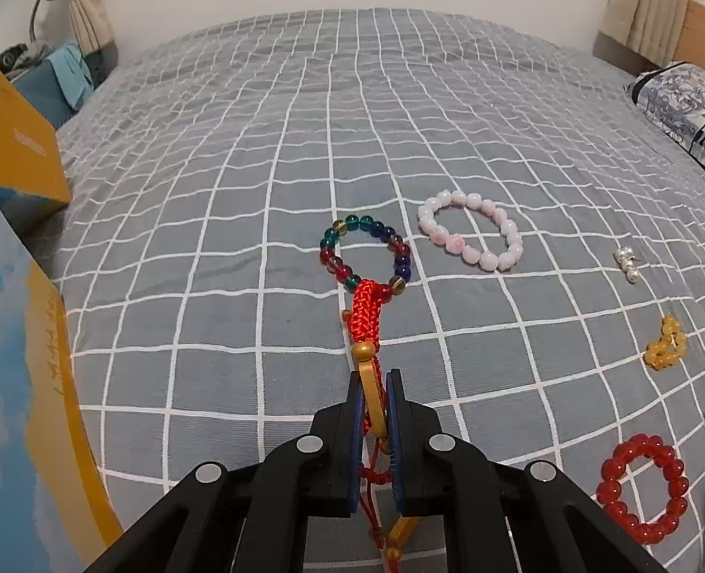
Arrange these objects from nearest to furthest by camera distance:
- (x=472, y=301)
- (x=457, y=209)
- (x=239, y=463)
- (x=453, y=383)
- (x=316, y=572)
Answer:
(x=316, y=572)
(x=239, y=463)
(x=453, y=383)
(x=472, y=301)
(x=457, y=209)

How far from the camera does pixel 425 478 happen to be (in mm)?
64

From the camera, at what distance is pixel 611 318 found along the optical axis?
171 mm

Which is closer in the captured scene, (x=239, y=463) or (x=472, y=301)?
(x=239, y=463)

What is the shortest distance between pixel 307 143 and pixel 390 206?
13.2 centimetres

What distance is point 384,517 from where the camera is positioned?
0.117 m

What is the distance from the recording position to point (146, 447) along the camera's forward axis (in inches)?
4.95

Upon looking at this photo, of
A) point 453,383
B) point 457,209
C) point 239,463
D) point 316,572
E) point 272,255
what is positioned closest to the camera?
point 316,572

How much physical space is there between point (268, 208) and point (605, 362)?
0.256 meters

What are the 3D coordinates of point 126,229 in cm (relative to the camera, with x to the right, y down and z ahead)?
(-19.8, -5.2, 23.2)

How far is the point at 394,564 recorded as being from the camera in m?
0.101

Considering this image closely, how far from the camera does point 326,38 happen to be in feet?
2.045

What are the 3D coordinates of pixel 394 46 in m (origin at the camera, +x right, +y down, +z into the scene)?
(0.086, -0.560, 0.598)

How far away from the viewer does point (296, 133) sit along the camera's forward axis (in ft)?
1.049

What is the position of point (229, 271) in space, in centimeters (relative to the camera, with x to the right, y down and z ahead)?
(-7.8, -1.0, 19.5)

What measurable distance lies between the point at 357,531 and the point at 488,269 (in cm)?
16.5

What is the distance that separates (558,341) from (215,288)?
209 mm

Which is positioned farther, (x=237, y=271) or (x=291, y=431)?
(x=237, y=271)

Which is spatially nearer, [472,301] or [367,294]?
[367,294]

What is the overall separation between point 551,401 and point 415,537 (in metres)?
0.099

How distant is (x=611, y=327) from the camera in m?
0.167

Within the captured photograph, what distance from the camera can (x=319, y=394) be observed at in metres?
0.153

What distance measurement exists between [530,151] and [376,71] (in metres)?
0.345
